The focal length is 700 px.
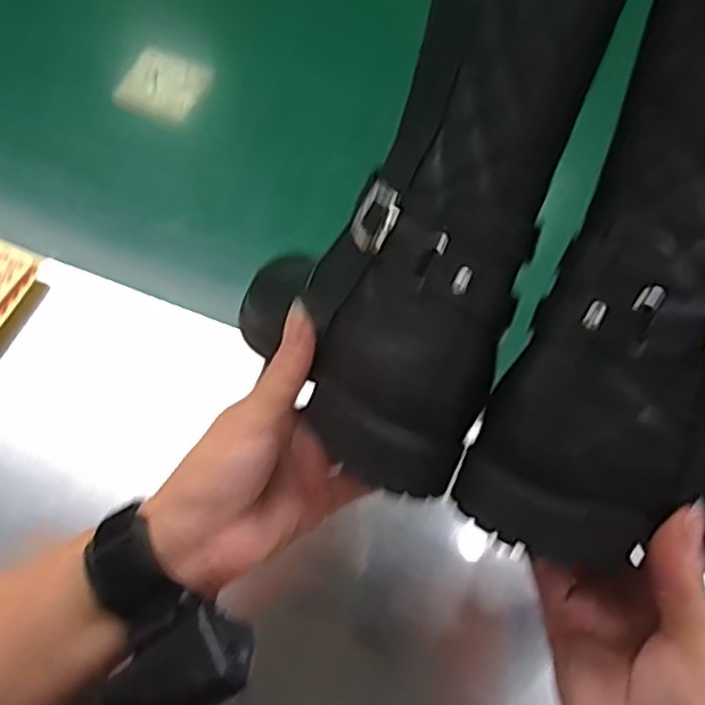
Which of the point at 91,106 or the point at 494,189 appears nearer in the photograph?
the point at 494,189

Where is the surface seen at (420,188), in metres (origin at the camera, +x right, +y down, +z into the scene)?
(0.027, -0.069, 0.298)

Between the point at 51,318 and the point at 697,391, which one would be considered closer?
the point at 697,391

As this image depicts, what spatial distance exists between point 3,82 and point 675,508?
1.329m

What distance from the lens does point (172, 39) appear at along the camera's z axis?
133.5 cm

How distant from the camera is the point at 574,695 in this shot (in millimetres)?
317

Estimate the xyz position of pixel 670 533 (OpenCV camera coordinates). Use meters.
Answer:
(0.119, 0.069, 0.286)

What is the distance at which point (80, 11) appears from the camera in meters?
1.219

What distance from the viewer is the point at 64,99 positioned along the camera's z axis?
1.306 meters

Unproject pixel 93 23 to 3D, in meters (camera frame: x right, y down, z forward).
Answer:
(-0.484, -0.613, 1.244)

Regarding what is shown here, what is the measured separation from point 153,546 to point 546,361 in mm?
186

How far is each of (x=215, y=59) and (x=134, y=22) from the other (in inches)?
6.86

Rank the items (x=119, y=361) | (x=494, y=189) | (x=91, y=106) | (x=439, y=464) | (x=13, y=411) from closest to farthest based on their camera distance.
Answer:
(x=494, y=189), (x=439, y=464), (x=13, y=411), (x=119, y=361), (x=91, y=106)

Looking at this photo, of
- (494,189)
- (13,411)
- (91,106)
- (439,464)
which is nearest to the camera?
(494,189)

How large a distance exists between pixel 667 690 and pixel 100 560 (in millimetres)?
239

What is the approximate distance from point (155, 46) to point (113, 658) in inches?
49.88

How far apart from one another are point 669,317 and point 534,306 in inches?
1.82

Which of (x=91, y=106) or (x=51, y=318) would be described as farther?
(x=91, y=106)

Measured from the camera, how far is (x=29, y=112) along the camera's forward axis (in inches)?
50.28

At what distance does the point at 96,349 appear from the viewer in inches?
21.72

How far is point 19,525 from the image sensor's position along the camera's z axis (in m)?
0.443

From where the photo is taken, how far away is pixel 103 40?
127.1cm

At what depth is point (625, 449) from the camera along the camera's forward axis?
0.280 meters
